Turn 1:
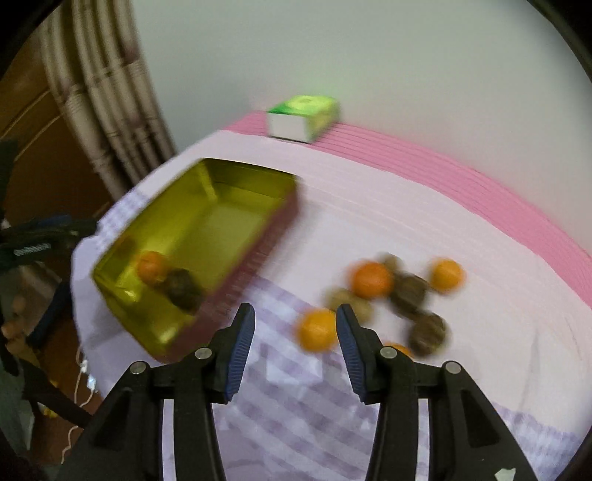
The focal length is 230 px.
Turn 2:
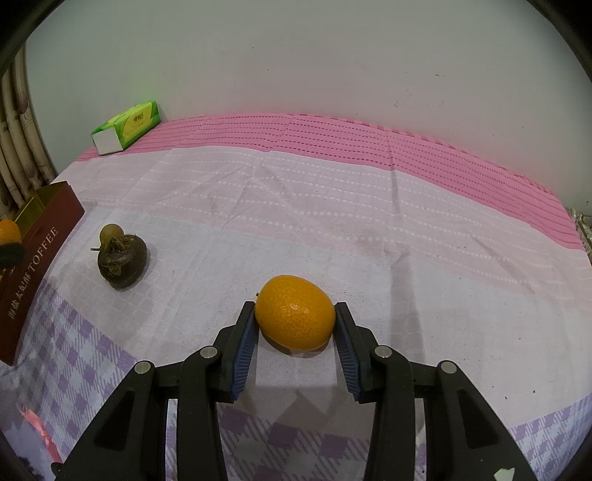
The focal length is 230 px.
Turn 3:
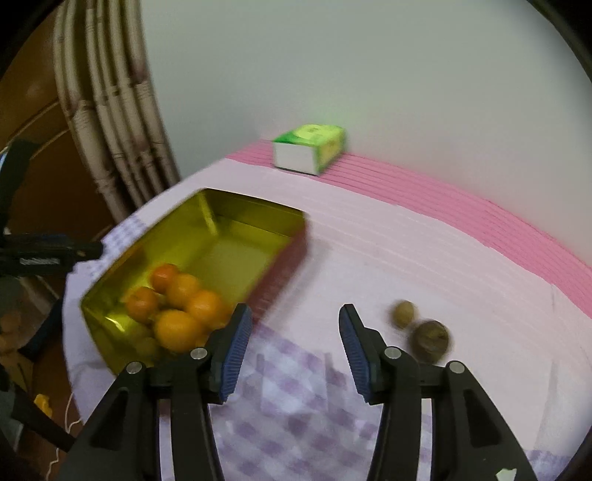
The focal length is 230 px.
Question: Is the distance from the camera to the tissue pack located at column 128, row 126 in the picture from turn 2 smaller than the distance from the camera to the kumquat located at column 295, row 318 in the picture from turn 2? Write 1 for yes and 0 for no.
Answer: 0

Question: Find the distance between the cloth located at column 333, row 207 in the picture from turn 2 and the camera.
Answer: 18.4 cm

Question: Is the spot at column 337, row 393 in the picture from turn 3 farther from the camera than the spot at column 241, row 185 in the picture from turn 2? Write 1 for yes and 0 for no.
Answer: 0

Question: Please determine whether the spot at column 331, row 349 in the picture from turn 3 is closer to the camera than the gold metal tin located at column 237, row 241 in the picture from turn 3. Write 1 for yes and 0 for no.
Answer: 1

